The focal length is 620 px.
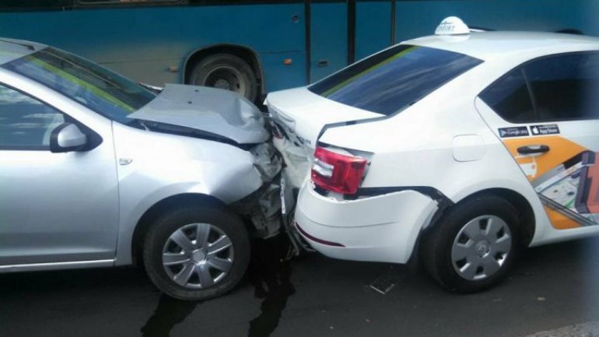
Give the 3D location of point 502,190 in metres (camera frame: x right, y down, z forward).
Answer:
(1.24, 0.13, 3.80)

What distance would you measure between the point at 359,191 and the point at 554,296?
1555mm

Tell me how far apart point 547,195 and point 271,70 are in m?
5.09

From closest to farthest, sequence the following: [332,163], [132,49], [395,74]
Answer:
[332,163], [395,74], [132,49]

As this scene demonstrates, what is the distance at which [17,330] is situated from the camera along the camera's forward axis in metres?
3.73

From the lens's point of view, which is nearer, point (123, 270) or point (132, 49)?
point (123, 270)

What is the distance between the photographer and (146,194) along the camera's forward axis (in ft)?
12.2

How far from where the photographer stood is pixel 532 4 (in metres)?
9.30

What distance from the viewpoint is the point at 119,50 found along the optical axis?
303 inches

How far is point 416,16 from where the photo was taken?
347 inches

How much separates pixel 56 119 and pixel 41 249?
788 mm

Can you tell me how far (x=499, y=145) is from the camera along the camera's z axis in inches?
146

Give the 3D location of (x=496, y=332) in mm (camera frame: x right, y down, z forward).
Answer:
(1144, 952, 3613)

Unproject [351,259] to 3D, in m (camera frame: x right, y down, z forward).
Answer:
(0.31, 0.55, 3.74)

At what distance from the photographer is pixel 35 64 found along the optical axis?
404 cm

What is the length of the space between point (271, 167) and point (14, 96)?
1629mm

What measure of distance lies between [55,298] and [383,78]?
264 cm

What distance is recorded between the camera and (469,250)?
12.6 feet

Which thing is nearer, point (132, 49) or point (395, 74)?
point (395, 74)

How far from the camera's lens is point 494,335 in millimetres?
3586

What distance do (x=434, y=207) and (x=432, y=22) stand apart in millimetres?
5878

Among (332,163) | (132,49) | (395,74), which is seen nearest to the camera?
(332,163)
